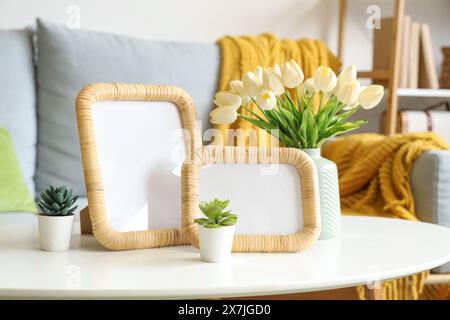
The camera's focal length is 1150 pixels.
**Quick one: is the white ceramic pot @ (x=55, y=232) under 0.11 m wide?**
yes

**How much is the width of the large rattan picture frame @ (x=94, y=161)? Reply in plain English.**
I'd say 0.20 m.

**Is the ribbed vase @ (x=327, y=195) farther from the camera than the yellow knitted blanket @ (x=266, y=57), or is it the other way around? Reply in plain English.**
The yellow knitted blanket sits farther back.

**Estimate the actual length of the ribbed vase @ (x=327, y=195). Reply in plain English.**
0.17 m.

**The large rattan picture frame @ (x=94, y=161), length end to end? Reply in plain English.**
Roughly 0.30 m.

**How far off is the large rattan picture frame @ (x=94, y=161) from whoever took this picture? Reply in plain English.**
That's 2.05 m.

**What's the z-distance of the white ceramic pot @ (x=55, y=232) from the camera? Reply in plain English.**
The white ceramic pot @ (x=55, y=232) sits about 2.03 m away.

